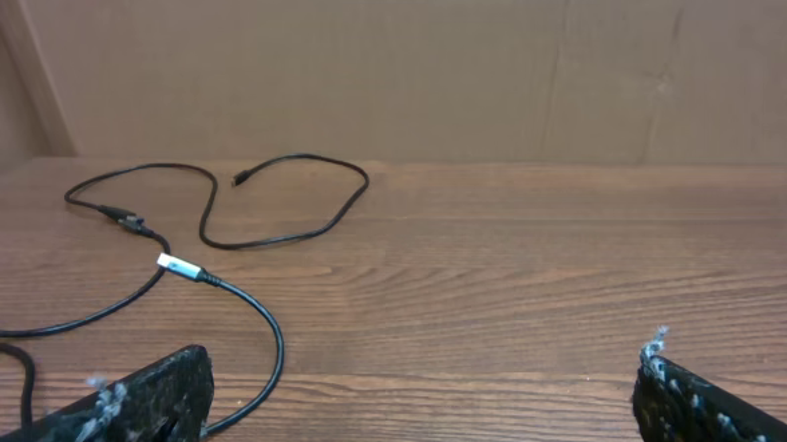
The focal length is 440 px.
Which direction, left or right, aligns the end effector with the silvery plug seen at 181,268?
In the photo, the silvery plug seen at 181,268 is found to the left of the gripper.
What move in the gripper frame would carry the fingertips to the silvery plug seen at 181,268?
The TCP reaches the silvery plug seen at 181,268 after a tool-frame translation of 7.0 inches to the left, 3.7 inches down and 7.5 inches forward.
